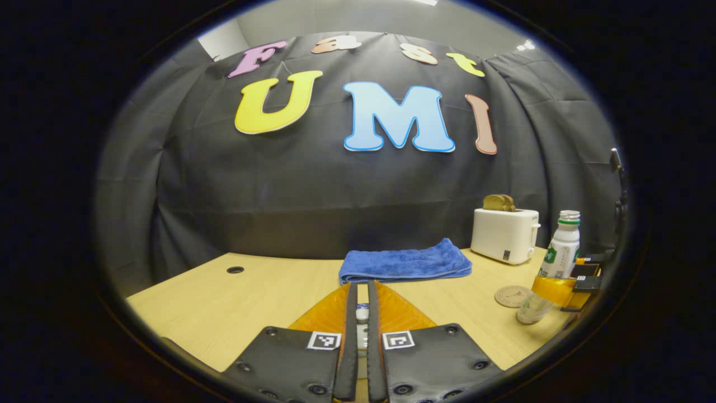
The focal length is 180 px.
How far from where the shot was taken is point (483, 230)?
1.633ft

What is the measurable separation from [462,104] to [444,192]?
1.530 feet

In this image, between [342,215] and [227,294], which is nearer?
[227,294]

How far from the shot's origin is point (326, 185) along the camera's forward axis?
1.795 ft

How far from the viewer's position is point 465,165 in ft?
1.833

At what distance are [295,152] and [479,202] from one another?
0.688 metres

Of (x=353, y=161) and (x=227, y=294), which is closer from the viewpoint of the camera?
(x=227, y=294)

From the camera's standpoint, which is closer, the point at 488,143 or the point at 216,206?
the point at 216,206

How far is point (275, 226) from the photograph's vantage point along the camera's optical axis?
550 mm

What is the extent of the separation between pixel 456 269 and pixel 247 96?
103.2 cm

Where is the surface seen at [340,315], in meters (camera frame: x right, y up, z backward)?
(-0.010, -0.072, -0.084)

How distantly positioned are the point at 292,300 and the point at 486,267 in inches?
20.73

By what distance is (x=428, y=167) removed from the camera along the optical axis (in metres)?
0.554

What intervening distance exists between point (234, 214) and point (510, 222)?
895mm

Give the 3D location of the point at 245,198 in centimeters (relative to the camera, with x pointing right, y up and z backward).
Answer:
(-39.1, 2.2, -53.2)

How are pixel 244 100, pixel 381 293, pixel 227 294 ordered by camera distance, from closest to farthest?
pixel 381 293 < pixel 227 294 < pixel 244 100

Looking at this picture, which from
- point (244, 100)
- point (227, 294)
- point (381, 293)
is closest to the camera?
point (381, 293)

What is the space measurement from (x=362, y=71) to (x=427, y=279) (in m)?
0.869

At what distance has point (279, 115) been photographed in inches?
20.41

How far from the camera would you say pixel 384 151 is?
0.549 metres

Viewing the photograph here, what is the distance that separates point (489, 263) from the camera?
1.374ft

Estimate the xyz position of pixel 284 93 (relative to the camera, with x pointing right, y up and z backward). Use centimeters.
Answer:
(-29.4, 49.9, -53.5)

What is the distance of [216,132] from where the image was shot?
493mm
